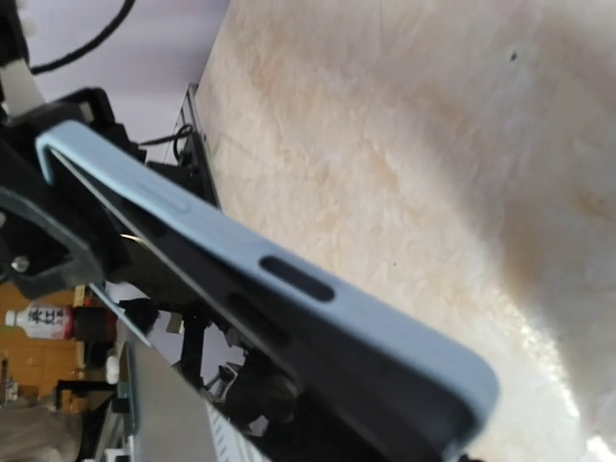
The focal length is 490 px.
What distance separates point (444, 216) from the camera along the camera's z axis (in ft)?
0.762

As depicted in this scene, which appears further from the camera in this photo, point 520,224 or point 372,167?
point 372,167

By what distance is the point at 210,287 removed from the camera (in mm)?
103

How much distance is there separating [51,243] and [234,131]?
349 mm

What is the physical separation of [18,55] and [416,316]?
0.713ft

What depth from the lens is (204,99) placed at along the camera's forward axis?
0.632 m

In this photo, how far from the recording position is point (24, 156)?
177 mm

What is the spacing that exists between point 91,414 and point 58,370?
262.6 centimetres

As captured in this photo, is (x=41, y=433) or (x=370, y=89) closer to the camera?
(x=370, y=89)

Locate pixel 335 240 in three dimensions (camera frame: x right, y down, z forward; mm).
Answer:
(21, 6, 315)

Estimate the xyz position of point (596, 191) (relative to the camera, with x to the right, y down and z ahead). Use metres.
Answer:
(0.108, -0.015, 0.164)

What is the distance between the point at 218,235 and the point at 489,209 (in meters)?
0.142

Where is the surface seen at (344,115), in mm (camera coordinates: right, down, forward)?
(27, -77, 324)

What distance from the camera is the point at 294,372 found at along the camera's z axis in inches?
3.61

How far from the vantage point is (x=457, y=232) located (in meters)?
0.224

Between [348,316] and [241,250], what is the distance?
0.091 feet

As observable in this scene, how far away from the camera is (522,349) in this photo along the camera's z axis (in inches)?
7.25

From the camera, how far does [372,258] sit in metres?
0.278

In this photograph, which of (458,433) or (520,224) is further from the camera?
(520,224)

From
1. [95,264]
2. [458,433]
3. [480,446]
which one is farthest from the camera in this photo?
[480,446]

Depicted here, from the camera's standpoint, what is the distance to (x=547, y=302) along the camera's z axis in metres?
0.177

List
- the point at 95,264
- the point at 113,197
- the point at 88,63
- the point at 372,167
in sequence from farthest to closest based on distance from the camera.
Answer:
1. the point at 88,63
2. the point at 372,167
3. the point at 95,264
4. the point at 113,197
